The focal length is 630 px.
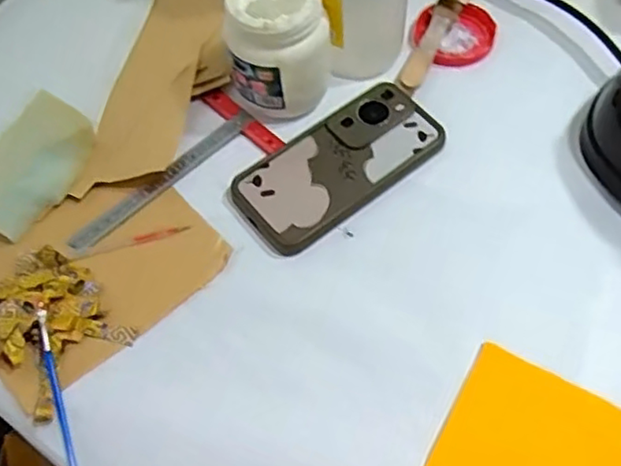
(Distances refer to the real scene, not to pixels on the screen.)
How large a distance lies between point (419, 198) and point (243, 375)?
0.18 metres

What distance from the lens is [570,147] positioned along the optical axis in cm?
48.1

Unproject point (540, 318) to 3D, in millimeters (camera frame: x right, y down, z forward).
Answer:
(160, 60, 425)

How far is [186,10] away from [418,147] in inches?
9.49

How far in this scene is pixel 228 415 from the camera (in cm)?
39.6

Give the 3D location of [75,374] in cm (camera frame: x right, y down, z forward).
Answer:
(-15.4, 9.4, 42.1)

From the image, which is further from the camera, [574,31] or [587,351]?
[574,31]

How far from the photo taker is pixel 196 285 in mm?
449

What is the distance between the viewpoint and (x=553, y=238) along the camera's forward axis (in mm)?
451

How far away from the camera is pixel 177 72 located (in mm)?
530

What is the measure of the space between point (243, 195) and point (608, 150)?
27.6cm

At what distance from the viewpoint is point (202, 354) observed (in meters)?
0.42

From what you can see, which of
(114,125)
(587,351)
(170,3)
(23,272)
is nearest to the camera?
(587,351)

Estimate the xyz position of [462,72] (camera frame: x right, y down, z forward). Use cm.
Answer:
(12.8, -13.4, 52.6)

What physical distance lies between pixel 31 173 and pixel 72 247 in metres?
0.06

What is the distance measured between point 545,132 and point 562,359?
0.18 metres

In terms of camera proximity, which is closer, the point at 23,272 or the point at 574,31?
the point at 23,272

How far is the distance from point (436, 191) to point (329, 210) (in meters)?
0.08

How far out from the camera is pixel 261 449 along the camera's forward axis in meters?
0.39

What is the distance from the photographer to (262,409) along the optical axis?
40.0 cm

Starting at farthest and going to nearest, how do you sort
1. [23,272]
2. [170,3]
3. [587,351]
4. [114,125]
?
[170,3], [114,125], [23,272], [587,351]

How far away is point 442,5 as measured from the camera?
1.829ft
